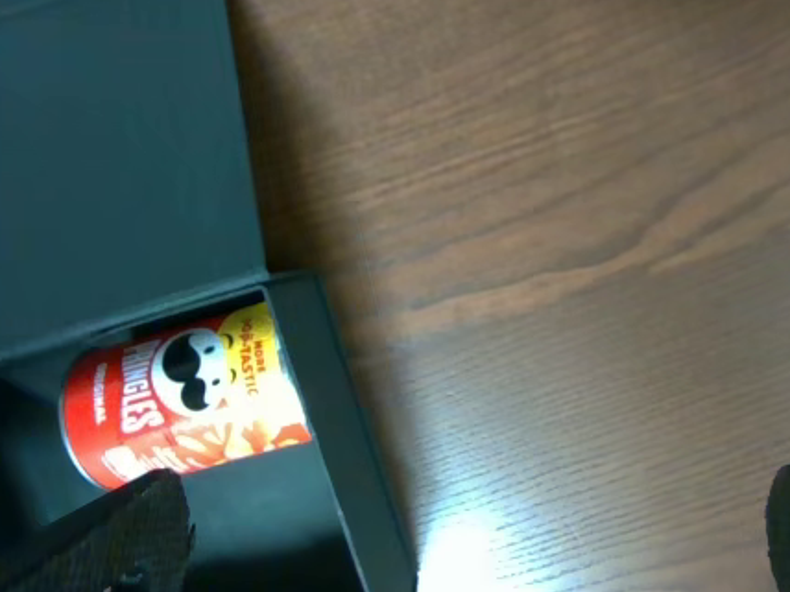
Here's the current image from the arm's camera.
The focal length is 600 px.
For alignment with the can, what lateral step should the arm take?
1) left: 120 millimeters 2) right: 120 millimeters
1
